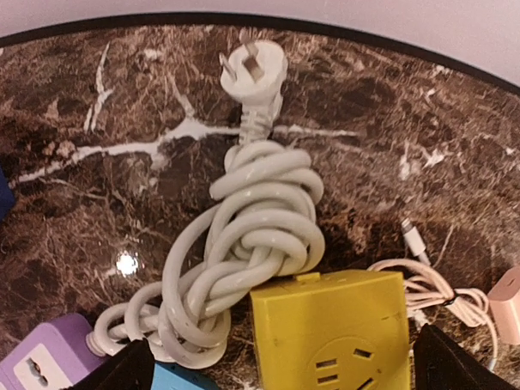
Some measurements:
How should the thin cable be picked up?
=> Gently, by its bundled middle.
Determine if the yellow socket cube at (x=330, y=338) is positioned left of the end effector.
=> No
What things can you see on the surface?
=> There is a knotted white power cord with a plug, a yellow block with socket slots, a purple block, part of a blue object, a bundled thin white cable and a pinkish object at the right edge.
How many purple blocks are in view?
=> There is one purple block in view.
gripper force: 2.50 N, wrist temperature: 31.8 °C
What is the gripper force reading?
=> 2.50 N
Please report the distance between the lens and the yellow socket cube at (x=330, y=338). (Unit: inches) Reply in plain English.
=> The yellow socket cube at (x=330, y=338) sits about 3.7 inches away.
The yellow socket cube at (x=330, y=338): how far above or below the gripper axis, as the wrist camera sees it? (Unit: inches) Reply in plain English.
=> You need 0.2 inches up.
